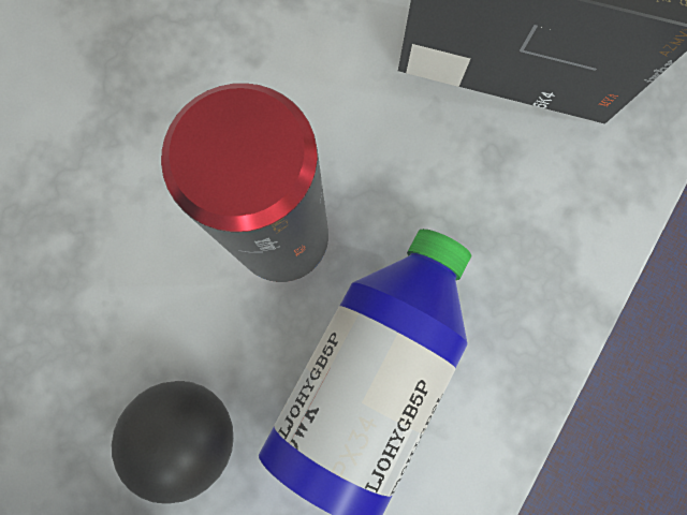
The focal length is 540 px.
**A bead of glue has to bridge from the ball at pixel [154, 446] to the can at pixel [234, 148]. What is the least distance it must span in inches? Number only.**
2.5

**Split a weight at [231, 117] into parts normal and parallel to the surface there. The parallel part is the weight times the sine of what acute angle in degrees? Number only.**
0

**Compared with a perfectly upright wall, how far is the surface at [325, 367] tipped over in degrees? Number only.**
44

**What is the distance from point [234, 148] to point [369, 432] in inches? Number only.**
5.2

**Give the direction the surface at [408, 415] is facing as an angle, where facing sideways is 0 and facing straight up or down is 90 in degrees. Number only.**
54

